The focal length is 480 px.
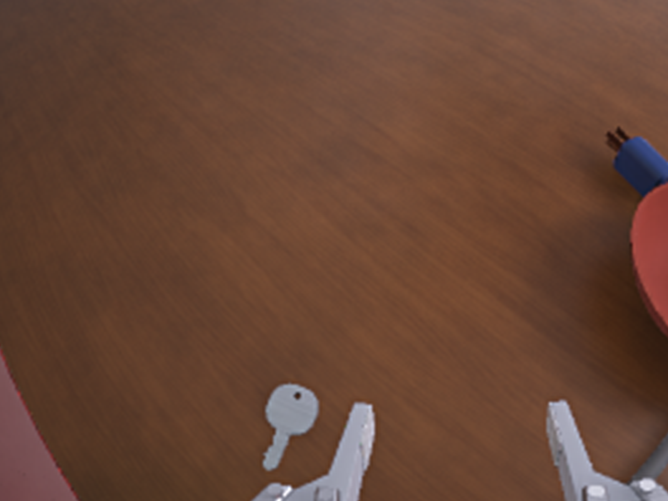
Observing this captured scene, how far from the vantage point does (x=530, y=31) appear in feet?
1.477

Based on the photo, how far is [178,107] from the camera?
38.9cm

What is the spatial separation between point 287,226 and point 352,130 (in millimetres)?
100

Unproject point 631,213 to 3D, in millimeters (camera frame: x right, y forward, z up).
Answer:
(217, 306, 27)

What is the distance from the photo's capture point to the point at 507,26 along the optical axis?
0.455 metres

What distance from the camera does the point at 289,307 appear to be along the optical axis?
28.0 cm

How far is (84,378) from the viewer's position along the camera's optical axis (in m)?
0.260

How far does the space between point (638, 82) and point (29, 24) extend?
2.487ft

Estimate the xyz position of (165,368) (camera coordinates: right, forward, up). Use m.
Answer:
(-0.099, 0.262, -0.066)

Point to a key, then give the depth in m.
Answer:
(289, 418), 0.240 m

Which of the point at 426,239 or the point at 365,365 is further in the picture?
the point at 426,239

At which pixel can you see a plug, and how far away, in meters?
(638, 163), 0.301 meters

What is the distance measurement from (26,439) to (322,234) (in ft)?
3.173

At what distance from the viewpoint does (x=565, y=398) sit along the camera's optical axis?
236 millimetres

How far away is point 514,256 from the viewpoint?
29.1cm

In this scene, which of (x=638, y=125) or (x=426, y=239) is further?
(x=638, y=125)

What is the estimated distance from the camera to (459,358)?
0.256m

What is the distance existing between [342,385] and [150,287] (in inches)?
5.35
